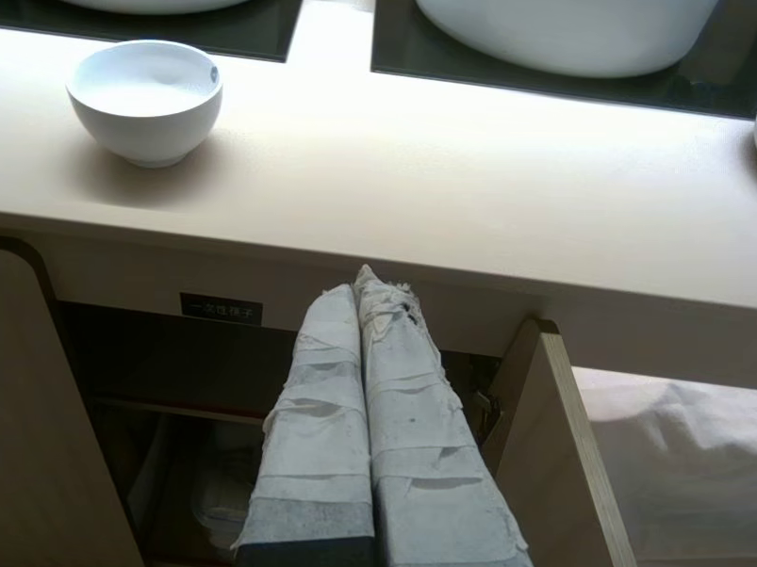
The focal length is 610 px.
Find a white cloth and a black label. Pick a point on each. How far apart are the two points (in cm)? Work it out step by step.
White cloth: at (755, 474), depth ≈ 74.4 cm
Black label: at (198, 306), depth ≈ 49.4 cm
Difference in the image plane ≈ 67.2 cm
Depth difference = 74.4 − 49.4 = 25.0 cm
Straight-line distance = √(difference in the image plane² + depth difference²) = √(67.2² + 25.0²) = 71.7 cm
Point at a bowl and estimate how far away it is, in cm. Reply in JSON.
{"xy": [143, 88], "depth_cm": 49.4}
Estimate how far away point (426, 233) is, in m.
0.449
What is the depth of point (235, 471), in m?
0.938
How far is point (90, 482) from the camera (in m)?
0.767
